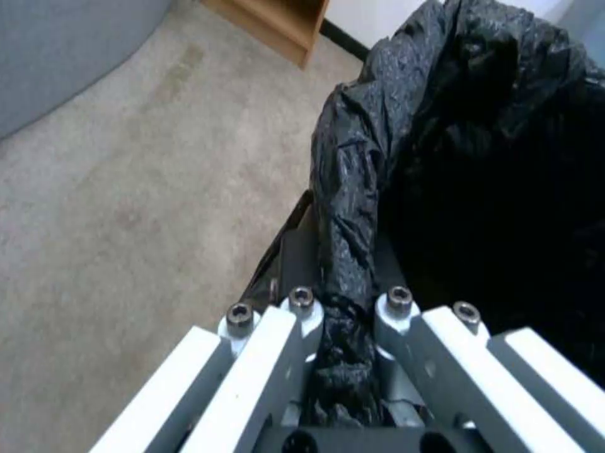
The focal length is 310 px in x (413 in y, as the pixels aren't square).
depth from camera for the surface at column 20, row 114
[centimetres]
Approximately 47.8 cm
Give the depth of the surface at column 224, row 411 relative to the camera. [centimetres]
Approximately 6.1 cm
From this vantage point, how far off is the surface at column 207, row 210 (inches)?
Approximately 22.6 in
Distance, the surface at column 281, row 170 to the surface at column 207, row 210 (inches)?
Approximately 8.4 in
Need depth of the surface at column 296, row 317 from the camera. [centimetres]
Approximately 8.3 cm
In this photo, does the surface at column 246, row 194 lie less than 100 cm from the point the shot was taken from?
Yes
